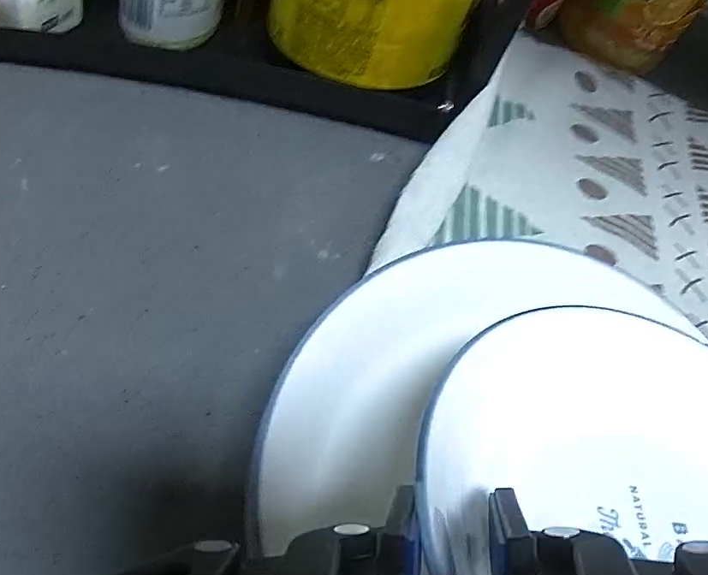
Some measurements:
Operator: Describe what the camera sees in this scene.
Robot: Two white plates with blue rims overlap on a grey surface, the smaller one resting on the larger one, with black gripper fingers at the bottom edge. A white cloth or paper towel printed with triangles, ovals and dashes lies partly under the plates. Along the top, a dark shelf or tray holds several containers, including a yellow one.
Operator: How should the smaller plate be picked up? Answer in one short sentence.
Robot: Grip it gently but securely by the rim and lift it slowly so it doesn't knock against the larger plate.
Operator: How far is it from pixel (407, 332) over to the grey countertop at pixel (38, 293)? (in millimetres)
Robot: 151
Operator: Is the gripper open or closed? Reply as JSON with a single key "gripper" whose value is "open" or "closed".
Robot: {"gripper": "open"}
Operator: Work out how far pixel (46, 295) is from pixel (422, 211). (in millimetres)
Robot: 161
Operator: Quick check: how far is pixel (326, 415) from pixel (387, 423)? (in millimetres)
Robot: 19
